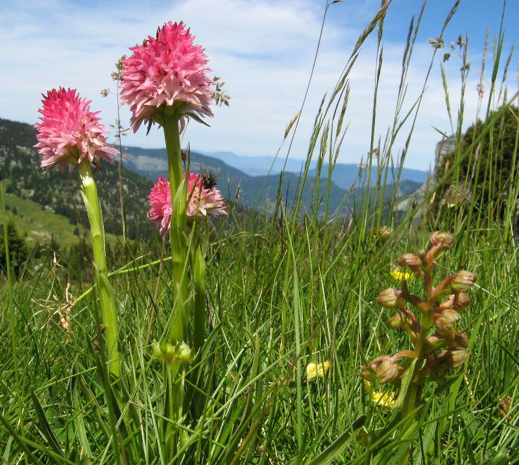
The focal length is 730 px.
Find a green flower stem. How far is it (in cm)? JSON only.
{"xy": [176, 227], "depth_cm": 19.3}
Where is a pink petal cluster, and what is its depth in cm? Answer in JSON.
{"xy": [166, 76], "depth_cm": 19.7}
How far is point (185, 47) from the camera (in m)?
0.201
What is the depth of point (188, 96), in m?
0.199
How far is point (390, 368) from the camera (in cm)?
15.0
